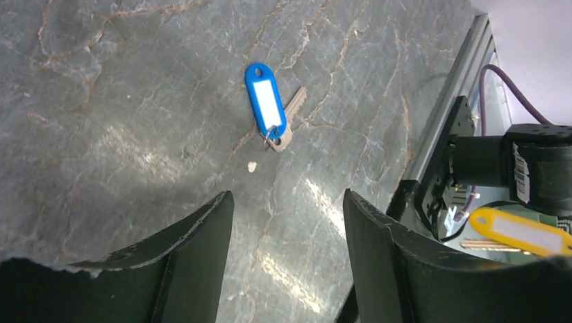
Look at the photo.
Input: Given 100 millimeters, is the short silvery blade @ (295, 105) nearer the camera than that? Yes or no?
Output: no
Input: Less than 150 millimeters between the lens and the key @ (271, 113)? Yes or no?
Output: no
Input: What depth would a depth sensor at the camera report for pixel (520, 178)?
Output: about 306 millimeters
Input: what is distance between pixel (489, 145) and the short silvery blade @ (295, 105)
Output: about 261 millimeters
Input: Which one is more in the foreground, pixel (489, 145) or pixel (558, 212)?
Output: pixel (558, 212)
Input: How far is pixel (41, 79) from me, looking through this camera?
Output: about 120 millimeters
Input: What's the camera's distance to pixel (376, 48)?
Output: about 281 millimeters
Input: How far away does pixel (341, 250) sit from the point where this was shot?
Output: about 250 millimeters
